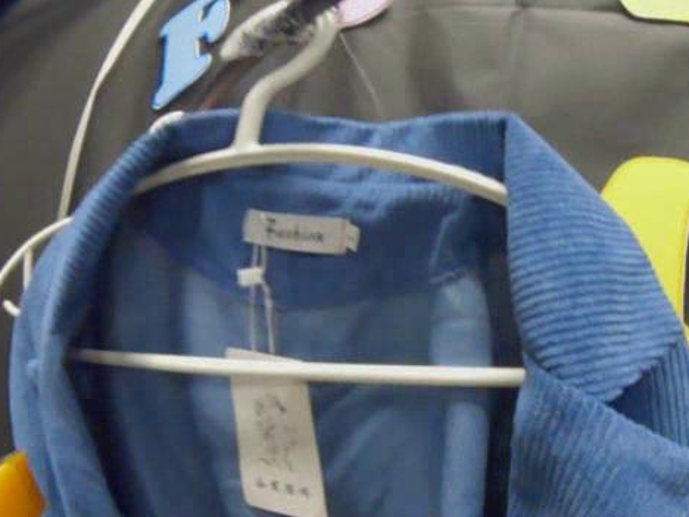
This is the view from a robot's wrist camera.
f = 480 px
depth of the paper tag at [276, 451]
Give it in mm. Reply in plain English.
The depth of the paper tag at [276, 451] is 207 millimetres.
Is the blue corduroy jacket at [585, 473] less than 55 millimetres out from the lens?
No
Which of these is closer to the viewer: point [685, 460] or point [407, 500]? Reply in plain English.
Point [685, 460] and point [407, 500] differ in depth, and the closer of them is point [685, 460].
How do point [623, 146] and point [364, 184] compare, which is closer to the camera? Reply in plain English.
Comparing point [623, 146] with point [364, 184], the nearer to the camera is point [364, 184].
